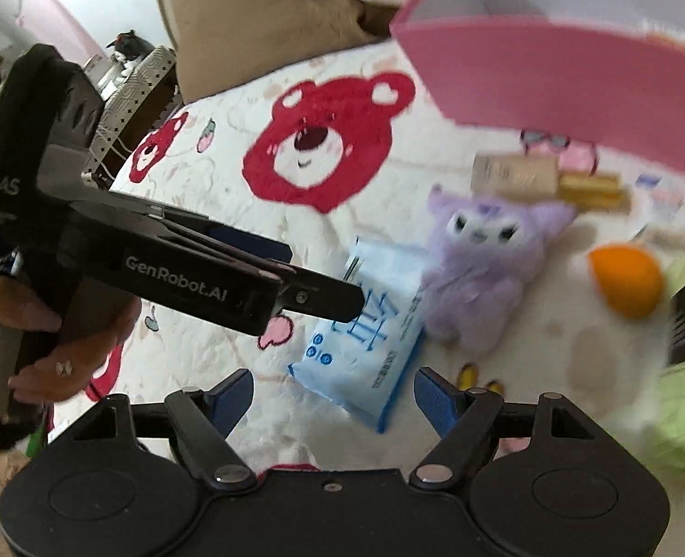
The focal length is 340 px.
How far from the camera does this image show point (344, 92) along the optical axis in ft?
1.270

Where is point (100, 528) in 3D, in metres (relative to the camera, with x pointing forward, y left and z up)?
(0.033, 0.038, -0.039)

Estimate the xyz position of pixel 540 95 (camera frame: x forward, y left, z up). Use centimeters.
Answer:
(18.8, -14.1, 13.2)

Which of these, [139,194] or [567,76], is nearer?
[567,76]

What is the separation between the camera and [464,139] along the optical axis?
10.66 inches

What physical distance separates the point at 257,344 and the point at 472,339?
0.183 m

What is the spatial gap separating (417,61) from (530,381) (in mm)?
238

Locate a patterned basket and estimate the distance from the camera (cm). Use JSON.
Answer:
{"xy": [141, 78], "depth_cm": 108.5}

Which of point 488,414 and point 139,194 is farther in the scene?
point 139,194

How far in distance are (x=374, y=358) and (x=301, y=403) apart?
6.9cm

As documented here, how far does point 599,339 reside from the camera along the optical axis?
15.7 centimetres

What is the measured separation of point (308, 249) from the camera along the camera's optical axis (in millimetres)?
310

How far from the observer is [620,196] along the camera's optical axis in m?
0.167

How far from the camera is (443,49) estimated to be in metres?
0.197

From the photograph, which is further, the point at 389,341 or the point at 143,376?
the point at 143,376

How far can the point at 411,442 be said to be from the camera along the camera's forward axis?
0.631 feet

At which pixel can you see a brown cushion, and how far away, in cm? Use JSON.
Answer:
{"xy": [263, 29], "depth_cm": 46.1}

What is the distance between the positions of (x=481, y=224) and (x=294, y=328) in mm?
167

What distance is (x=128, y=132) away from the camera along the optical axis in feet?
3.737
